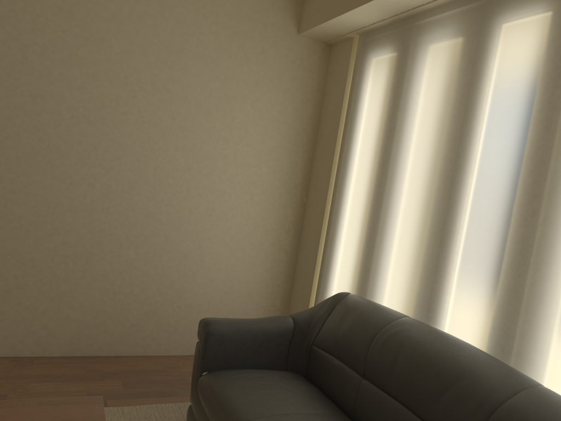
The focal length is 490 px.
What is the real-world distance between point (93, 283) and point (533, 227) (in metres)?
2.80

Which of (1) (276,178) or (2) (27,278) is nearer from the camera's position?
(2) (27,278)

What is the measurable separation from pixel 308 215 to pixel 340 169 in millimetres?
569

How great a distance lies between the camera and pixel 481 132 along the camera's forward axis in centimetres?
237

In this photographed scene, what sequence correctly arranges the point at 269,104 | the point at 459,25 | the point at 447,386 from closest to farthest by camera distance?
the point at 447,386 < the point at 459,25 < the point at 269,104

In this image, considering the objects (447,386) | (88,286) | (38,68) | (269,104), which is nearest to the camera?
(447,386)

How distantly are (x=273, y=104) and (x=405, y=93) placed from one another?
46.8 inches

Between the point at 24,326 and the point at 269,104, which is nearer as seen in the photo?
the point at 24,326

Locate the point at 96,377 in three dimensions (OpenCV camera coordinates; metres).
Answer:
(-1.21, 1.10, 3.19)

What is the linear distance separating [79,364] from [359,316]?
2035 millimetres

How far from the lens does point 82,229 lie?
3365mm

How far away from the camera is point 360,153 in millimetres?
3315

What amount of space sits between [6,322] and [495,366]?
300cm

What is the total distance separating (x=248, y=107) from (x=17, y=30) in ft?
5.24

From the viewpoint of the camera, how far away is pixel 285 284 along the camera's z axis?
4051mm

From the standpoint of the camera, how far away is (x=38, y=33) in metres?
3.10

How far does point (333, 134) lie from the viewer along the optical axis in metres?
3.72

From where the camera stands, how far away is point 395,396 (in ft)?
6.83

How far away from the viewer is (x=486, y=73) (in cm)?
238

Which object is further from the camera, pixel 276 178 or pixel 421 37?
pixel 276 178

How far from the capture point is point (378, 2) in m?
2.88

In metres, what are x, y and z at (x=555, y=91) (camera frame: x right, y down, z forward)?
(1.15, -0.50, 2.03)

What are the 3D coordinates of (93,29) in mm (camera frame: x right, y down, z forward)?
(-1239, -1203, 3227)
